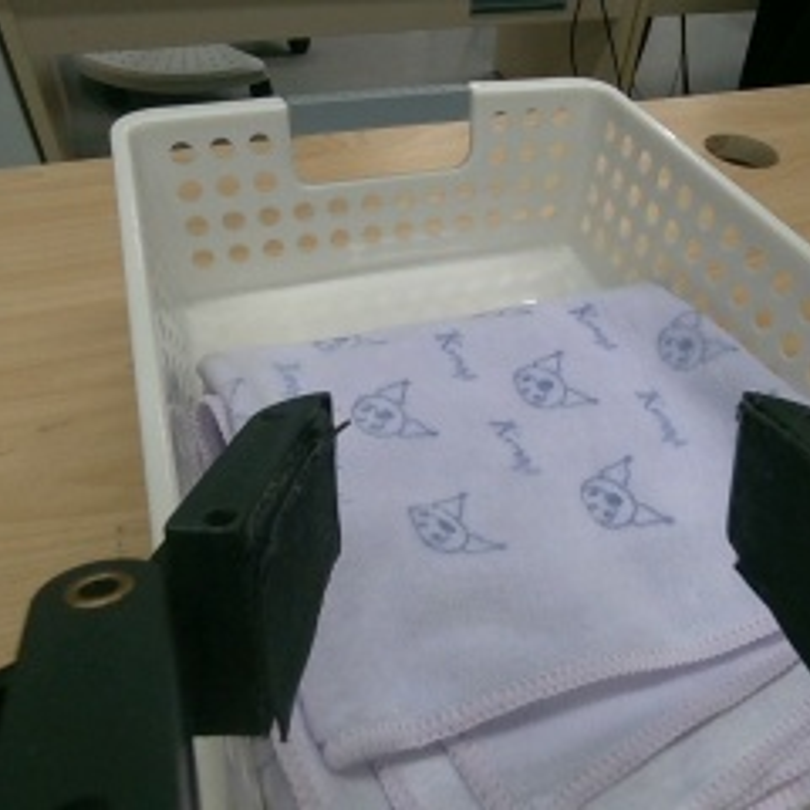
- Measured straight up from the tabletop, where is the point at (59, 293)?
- It's 0.0 cm up.
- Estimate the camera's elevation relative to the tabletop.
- It's 20.8 cm up.
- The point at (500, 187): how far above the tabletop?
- Its height is 4.0 cm.
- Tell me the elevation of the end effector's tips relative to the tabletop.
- I'd estimate 12.3 cm.
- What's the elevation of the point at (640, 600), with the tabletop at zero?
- It's 2.6 cm up.
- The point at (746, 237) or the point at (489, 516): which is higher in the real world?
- It's the point at (746, 237).
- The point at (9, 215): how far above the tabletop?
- Its height is 0.0 cm.
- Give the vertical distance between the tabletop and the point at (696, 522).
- Its height is 2.7 cm.
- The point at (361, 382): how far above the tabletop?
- It's 3.2 cm up.
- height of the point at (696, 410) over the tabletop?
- It's 3.1 cm up.
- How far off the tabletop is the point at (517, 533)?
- It's 3.2 cm up.
